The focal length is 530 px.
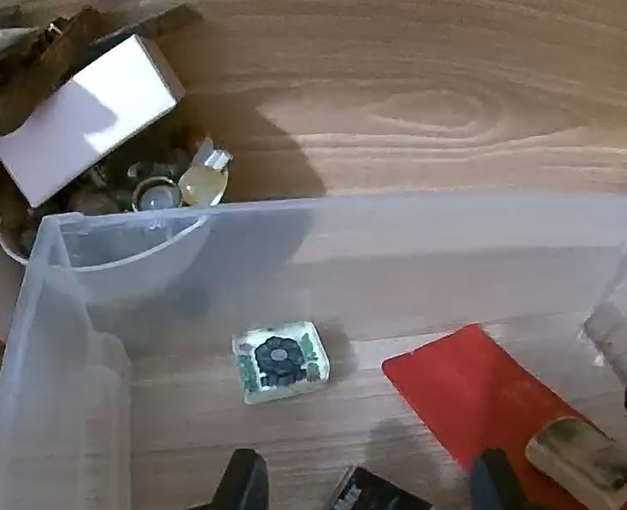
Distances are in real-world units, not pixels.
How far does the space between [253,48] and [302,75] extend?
0.030 m

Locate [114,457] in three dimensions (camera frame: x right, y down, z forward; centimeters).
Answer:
(-7.5, 7.1, 17.4)

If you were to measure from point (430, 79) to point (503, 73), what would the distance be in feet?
0.146

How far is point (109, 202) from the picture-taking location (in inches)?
8.08

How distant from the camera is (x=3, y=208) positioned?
199 mm

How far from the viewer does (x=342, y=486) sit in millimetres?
166

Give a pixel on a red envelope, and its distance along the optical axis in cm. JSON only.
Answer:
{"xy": [461, 380], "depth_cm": 20.8}

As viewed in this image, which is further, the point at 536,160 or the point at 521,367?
the point at 536,160

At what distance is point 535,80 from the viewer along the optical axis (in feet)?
0.926

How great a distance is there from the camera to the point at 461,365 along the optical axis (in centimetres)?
21.5

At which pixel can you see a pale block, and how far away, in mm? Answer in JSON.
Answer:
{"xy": [586, 466], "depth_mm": 147}

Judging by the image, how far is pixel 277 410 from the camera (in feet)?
0.661

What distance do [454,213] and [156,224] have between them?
4.26 inches

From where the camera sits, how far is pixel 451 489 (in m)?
0.174

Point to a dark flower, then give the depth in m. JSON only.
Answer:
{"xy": [278, 361], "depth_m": 0.202}

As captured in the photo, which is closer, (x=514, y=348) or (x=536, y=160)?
(x=514, y=348)

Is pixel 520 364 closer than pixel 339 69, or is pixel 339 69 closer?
pixel 520 364

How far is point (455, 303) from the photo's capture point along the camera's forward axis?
229mm

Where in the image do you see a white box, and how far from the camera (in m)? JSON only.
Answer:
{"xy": [89, 112], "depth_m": 0.183}

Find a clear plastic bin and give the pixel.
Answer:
(56, 376)

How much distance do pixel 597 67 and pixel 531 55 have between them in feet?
0.162

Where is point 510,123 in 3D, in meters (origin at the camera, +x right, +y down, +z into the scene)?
(0.117, -0.083, 0.299)
